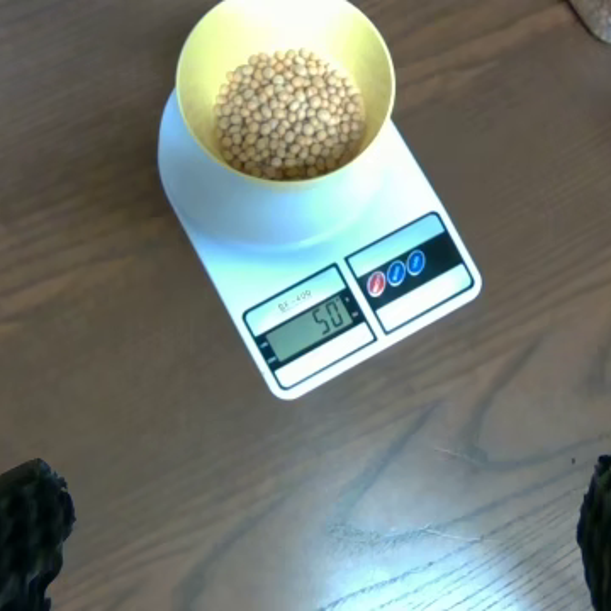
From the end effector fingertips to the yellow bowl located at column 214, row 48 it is 297 millimetres.
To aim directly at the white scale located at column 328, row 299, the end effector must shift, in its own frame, down.
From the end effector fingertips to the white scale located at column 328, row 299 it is 252 millimetres.
